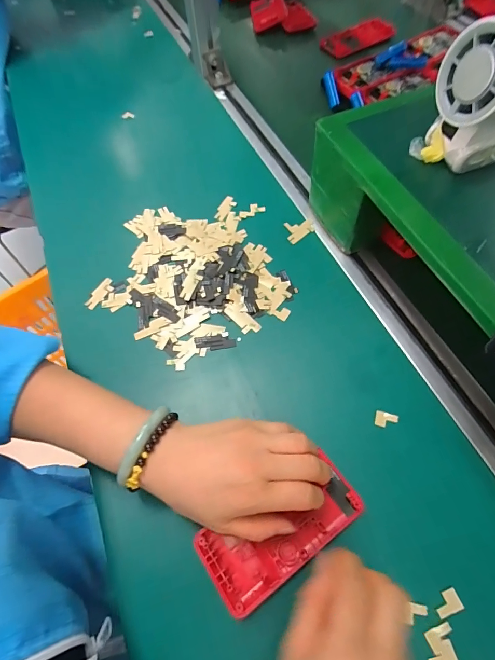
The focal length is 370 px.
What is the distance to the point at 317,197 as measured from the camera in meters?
0.430

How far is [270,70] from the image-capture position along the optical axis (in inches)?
24.58

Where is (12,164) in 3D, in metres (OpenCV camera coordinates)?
(-0.462, -0.325, 0.729)

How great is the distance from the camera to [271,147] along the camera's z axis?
1.661 feet

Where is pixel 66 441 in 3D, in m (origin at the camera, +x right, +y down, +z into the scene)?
(-0.137, 0.085, 0.281)

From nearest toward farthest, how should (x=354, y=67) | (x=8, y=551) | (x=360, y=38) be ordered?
(x=8, y=551)
(x=354, y=67)
(x=360, y=38)

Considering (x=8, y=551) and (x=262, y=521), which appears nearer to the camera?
(x=8, y=551)

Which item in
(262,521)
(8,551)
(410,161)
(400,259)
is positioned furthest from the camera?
(400,259)

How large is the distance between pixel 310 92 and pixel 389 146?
360 mm

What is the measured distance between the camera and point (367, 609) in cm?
20.7

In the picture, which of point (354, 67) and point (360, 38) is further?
point (360, 38)

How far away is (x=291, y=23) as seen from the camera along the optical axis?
642mm

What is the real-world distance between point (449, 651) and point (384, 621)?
0.307 feet

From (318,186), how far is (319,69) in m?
0.347

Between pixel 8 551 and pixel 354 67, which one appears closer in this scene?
pixel 8 551

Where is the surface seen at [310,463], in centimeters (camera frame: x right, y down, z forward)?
(4.4, 9.5, 26.3)

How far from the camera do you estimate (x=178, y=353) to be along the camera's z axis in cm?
36.7

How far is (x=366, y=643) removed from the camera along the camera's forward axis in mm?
193

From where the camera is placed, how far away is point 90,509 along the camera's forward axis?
1.049 feet

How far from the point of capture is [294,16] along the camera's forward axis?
0.647 metres

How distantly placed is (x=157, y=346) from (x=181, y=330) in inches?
1.10

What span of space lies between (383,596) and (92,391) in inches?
9.51

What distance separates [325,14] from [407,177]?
2.040 feet
